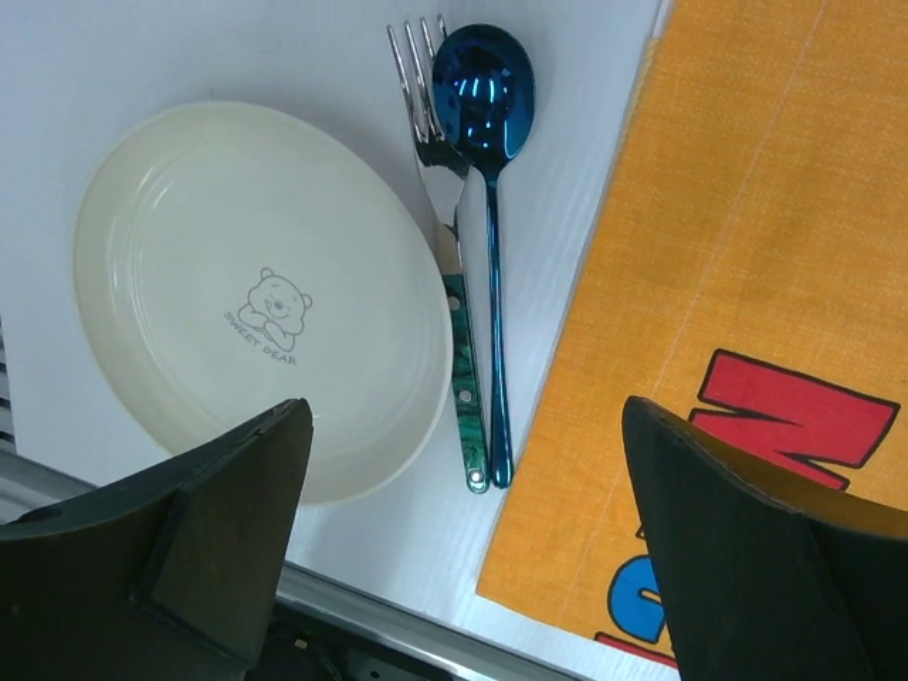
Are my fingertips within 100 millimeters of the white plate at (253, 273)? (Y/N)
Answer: N
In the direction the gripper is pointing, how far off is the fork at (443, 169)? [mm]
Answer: 127
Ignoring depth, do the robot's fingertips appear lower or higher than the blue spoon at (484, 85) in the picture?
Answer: lower
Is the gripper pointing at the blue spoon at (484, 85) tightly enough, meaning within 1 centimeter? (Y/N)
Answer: N
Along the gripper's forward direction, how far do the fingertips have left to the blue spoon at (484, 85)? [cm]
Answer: 11.5
